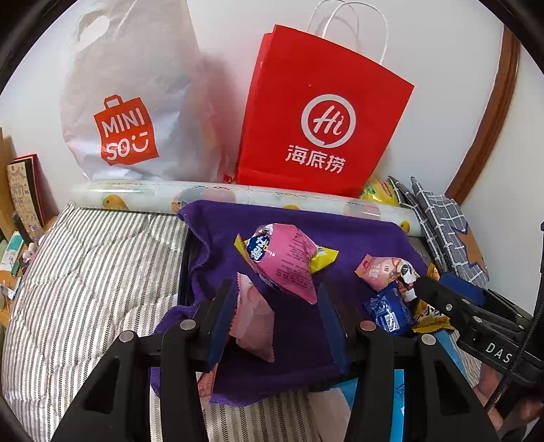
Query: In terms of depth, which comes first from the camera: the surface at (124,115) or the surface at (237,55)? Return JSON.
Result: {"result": "surface at (124,115)"}
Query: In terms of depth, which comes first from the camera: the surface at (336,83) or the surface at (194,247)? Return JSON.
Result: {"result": "surface at (194,247)"}
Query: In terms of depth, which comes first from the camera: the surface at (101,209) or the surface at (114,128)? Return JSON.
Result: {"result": "surface at (114,128)"}
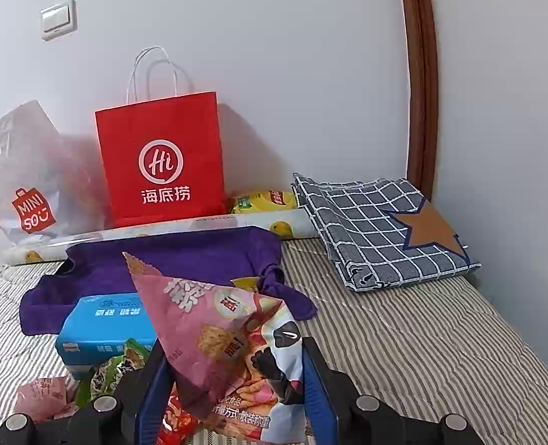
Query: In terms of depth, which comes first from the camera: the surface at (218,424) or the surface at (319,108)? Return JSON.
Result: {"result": "surface at (218,424)"}
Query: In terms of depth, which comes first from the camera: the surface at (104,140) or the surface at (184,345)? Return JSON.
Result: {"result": "surface at (184,345)"}
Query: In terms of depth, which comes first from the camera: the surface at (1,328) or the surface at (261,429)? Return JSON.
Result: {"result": "surface at (261,429)"}
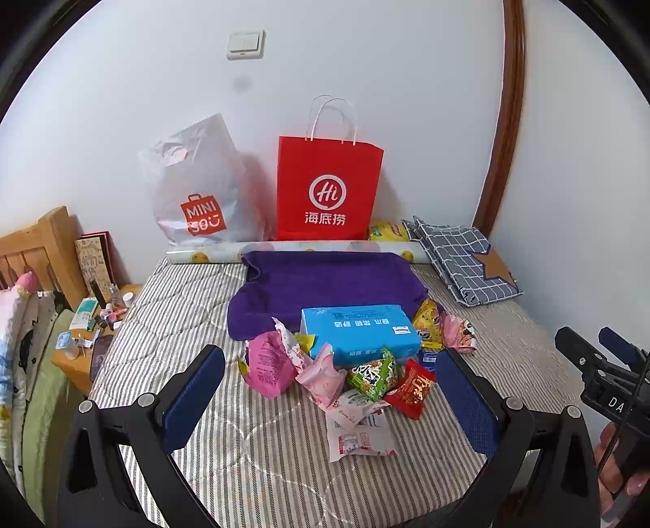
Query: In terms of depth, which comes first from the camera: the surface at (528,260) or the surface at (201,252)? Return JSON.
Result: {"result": "surface at (201,252)"}
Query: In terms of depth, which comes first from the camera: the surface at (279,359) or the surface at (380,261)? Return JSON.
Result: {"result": "surface at (279,359)"}
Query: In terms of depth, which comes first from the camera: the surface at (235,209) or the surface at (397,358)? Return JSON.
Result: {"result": "surface at (397,358)"}
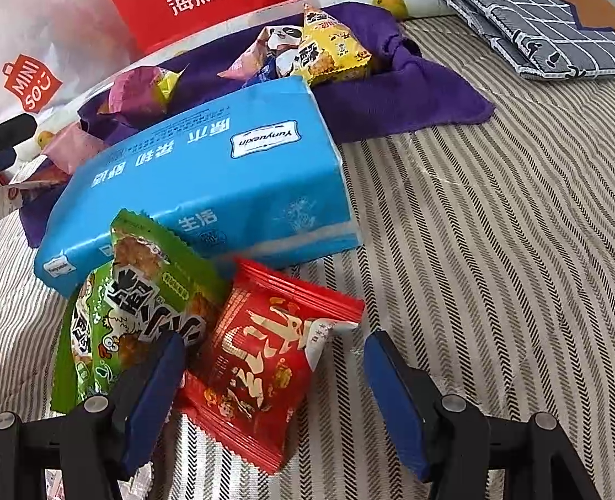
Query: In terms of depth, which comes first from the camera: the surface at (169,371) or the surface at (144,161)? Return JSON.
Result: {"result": "surface at (169,371)"}
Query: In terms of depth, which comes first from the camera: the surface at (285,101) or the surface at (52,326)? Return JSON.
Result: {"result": "surface at (285,101)"}
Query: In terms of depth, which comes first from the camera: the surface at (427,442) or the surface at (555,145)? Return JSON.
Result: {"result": "surface at (427,442)"}
